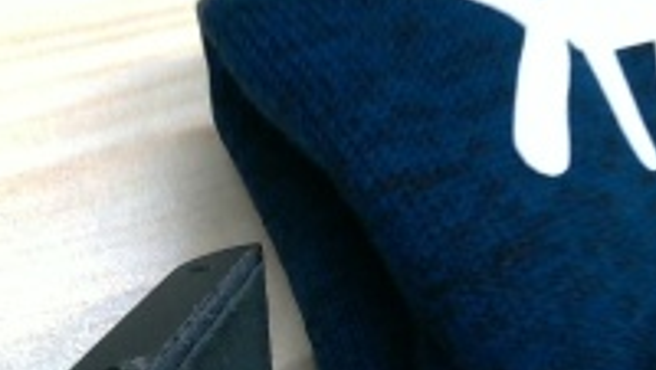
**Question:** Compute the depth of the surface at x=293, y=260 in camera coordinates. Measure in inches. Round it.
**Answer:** It's 4 in away.

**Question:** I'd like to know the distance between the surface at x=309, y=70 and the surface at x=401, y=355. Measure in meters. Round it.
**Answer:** Straight line: 0.04 m.

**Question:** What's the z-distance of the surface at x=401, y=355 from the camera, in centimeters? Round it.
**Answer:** That's 9 cm.

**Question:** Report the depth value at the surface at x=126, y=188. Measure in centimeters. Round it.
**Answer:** Estimated at 13 cm.

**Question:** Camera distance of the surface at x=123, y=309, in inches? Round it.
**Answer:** I'd estimate 5 in.

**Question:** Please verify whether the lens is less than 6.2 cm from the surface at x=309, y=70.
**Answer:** No.

